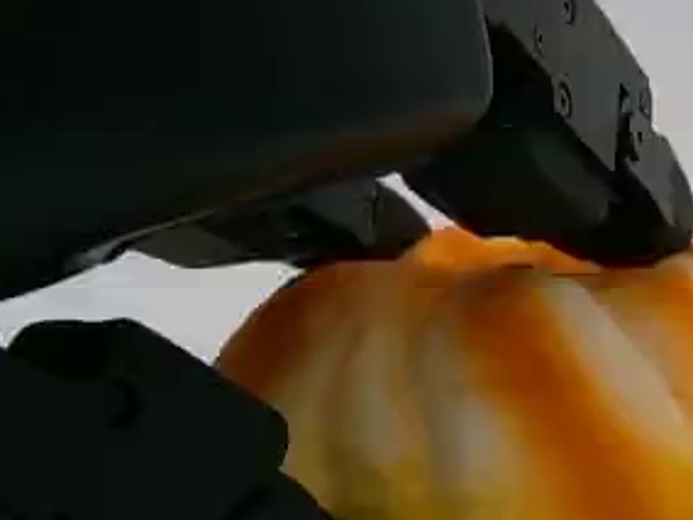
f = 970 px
**Question:** what depth is the orange-and-white striped bread near column 542, row 401 at
(Unit: cm) Digits only.
**Answer:** 12.3

**Question:** Give the depth of the spot at column 523, row 340 relative to the camera. (Unit: cm) Digits only.
**Answer:** 12.5

**Question:** Please estimate how far the orange-and-white striped bread near column 542, row 401 lies from the spot at column 398, row 518. (Unit: cm) Digits only.
**Answer:** 2.4

**Question:** Quick sanity check: the spot at column 394, row 426 more than 7 centimeters out from the camera? Reply YES or NO.
**Answer:** YES.

**Question:** is the spot at column 425, row 477 further away than 8 centimeters from cam
Reply YES or NO.
**Answer:** YES.

**Question:** How far is the spot at column 523, row 340 located from the spot at column 469, row 438? (Unit: cm) Digits only.
**Answer:** 1.5

**Question:** Guess how far the spot at column 386, row 501 is from the lens. (Unit: cm) Digits only.
**Answer:** 12.5

